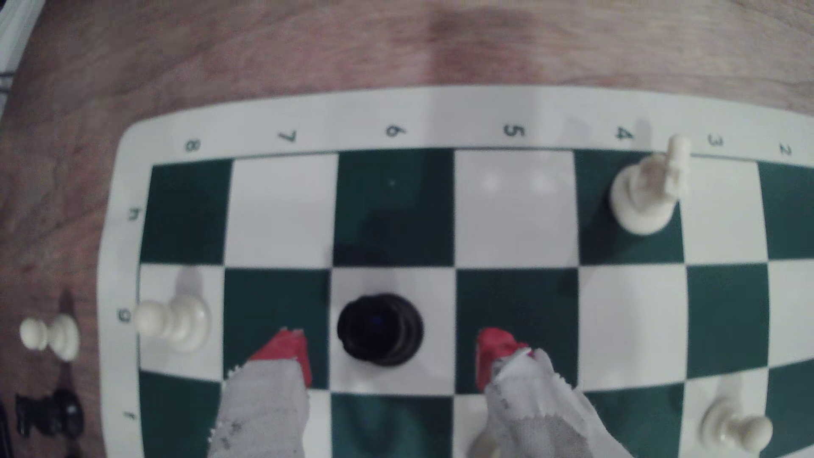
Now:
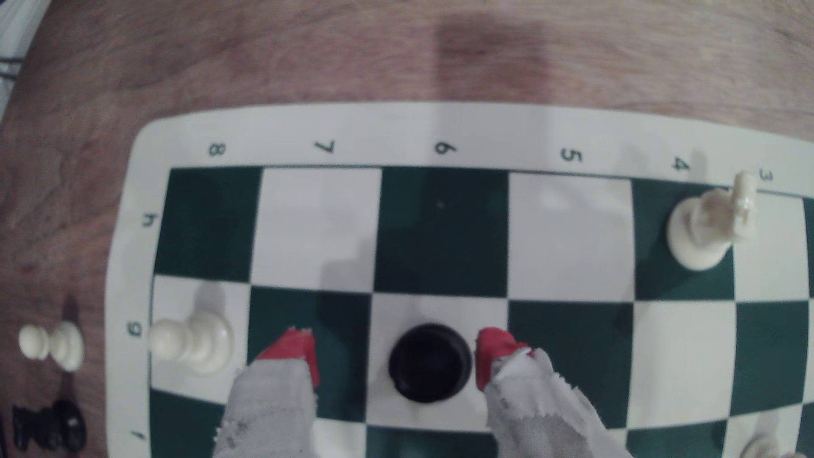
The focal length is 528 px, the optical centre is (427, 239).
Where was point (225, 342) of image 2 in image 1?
[203, 322]
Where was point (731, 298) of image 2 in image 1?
[681, 261]
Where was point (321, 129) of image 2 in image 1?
[284, 121]
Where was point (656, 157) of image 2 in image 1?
[599, 128]
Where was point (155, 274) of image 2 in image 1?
[141, 263]
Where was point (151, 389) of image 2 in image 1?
[141, 371]
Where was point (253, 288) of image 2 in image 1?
[227, 270]
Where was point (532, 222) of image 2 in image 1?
[477, 195]
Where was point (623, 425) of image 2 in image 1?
[576, 386]
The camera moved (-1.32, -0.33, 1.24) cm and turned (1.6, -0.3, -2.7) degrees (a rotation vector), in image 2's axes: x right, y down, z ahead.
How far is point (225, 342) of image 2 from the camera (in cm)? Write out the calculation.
Same point in image 1: (203, 322)
Lens distortion: too large to triangulate
Depth by eye ≈ 14.1 cm
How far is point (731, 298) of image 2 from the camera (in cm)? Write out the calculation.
Same point in image 1: (681, 261)
Lens distortion: too large to triangulate
Depth by eye ≈ 13.8 cm
